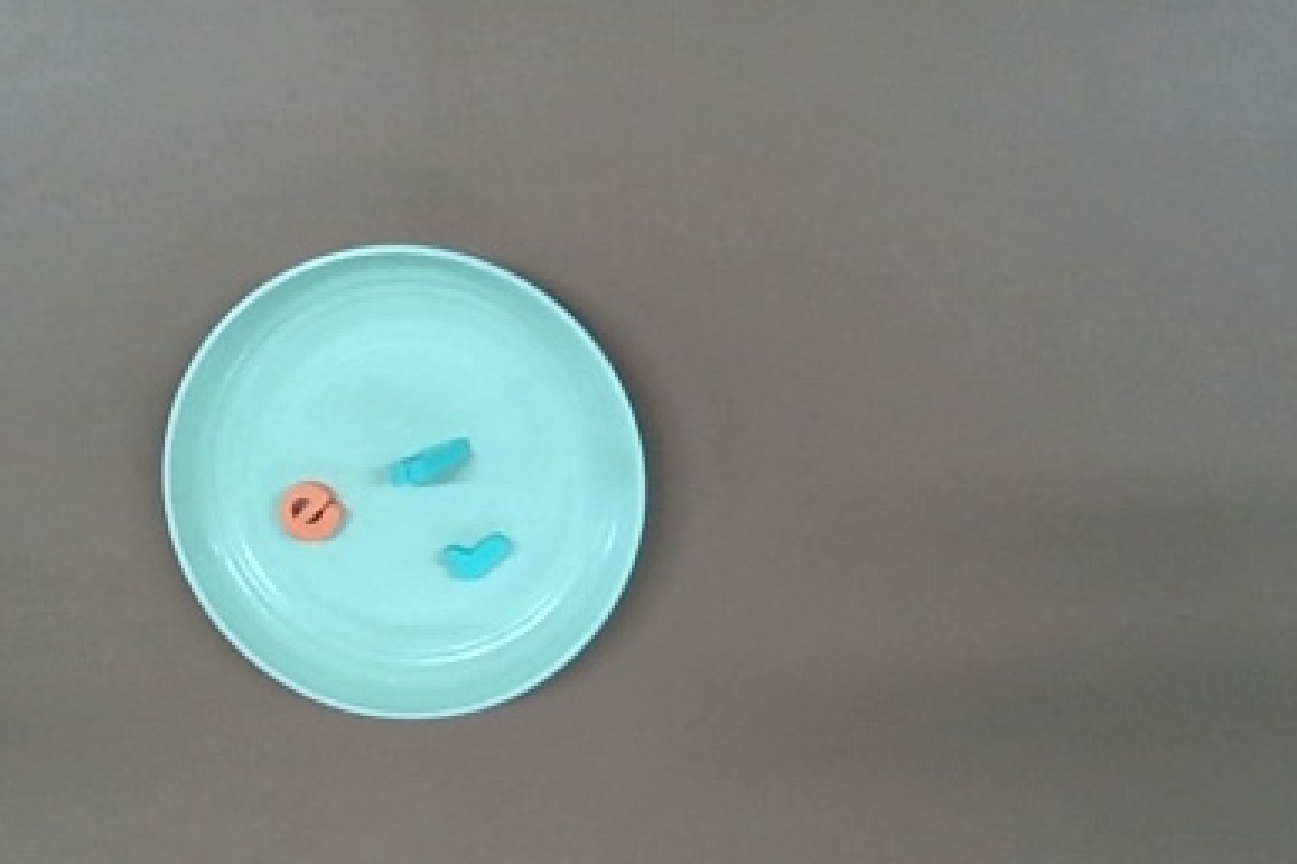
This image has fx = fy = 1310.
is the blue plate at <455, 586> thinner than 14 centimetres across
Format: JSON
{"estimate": false}
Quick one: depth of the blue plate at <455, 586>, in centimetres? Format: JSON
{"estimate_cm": 56}
